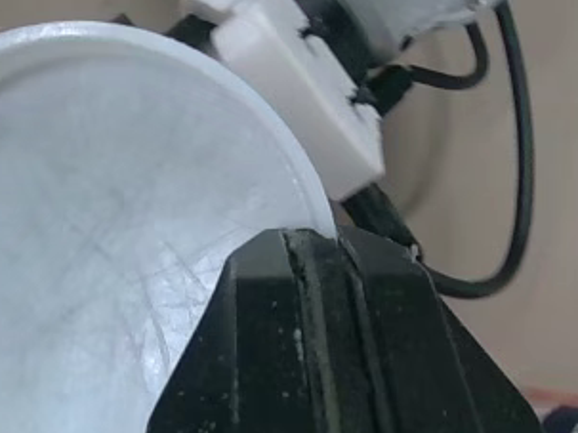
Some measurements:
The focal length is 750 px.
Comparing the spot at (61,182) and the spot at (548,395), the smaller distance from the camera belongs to the spot at (61,182).
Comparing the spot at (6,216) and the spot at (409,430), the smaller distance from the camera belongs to the spot at (409,430).
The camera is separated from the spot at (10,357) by 10.3 centimetres.
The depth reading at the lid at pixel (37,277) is 10.5 centimetres.
